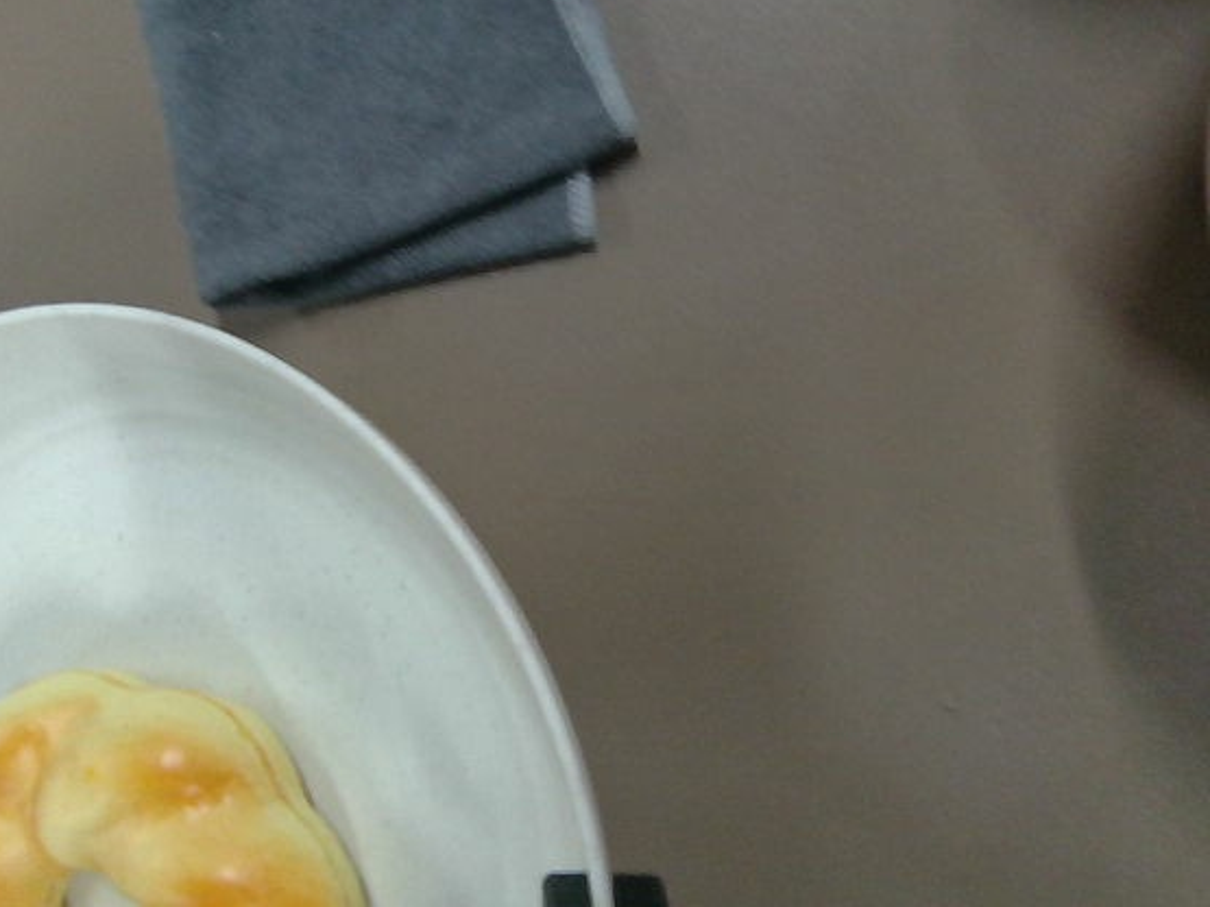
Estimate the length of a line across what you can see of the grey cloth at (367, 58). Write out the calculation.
True size: about 12.8 cm
Endpoints: (162, 102), (593, 10)
Size in the image = sqrt((593 - 162)^2 + (102 - 10)^2) = 441 px
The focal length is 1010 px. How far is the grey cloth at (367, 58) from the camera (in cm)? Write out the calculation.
Depth = focal length * true size / size in the image = 1010 * 12.8 / 441 = 29.3 cm
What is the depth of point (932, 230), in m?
0.25
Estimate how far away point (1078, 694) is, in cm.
24.7
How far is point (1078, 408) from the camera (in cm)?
24.4
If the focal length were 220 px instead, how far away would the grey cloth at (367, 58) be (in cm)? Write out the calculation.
Depth = focal length * true size / size in the image = 220 * 12.8 / 441 = 6.4 cm
